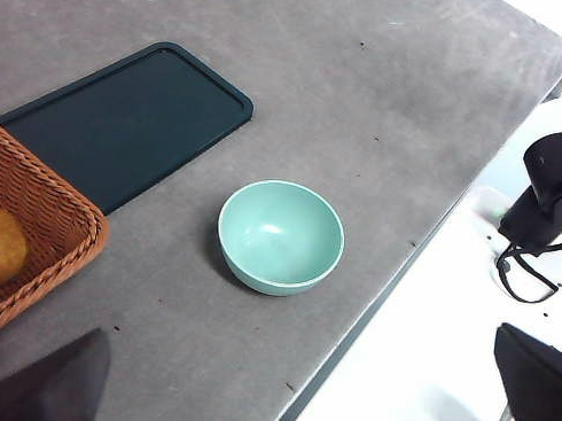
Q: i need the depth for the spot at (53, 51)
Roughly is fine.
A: That's 25 inches.
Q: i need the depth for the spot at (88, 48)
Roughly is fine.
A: That's 26 inches.
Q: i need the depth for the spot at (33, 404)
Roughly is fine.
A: That's 4 inches.
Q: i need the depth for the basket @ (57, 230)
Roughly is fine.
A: That's 18 inches.
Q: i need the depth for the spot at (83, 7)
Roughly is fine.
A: That's 28 inches.
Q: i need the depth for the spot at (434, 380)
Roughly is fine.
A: That's 19 inches.
